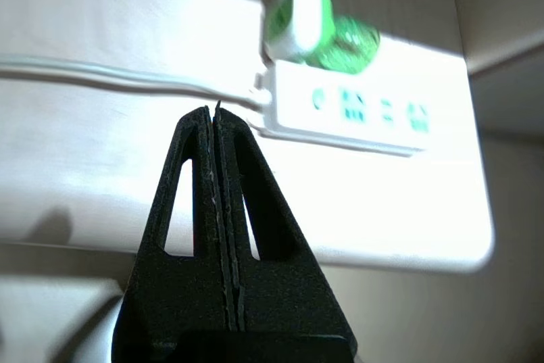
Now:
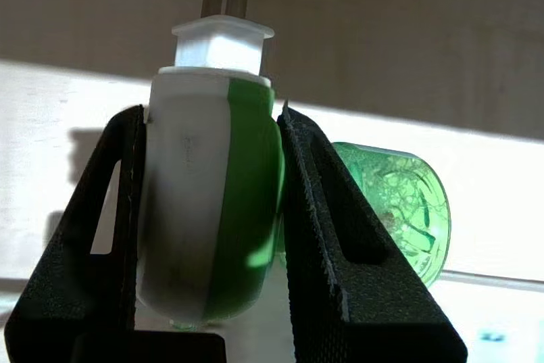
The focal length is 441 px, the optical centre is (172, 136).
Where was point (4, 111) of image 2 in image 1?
out of view
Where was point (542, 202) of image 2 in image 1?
[391, 63]
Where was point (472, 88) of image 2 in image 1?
[351, 8]
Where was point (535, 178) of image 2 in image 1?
[386, 52]
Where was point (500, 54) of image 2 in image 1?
out of view
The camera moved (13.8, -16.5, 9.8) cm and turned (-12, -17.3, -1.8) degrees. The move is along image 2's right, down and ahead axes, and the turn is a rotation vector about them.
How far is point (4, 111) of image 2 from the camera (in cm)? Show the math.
Same point in image 1: out of view, so can't triangulate
Estimated depth ≈ 20.4 cm
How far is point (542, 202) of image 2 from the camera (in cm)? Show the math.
Same point in image 1: (391, 63)
Lens distortion: too large to triangulate
Estimated depth ≈ 20.4 cm
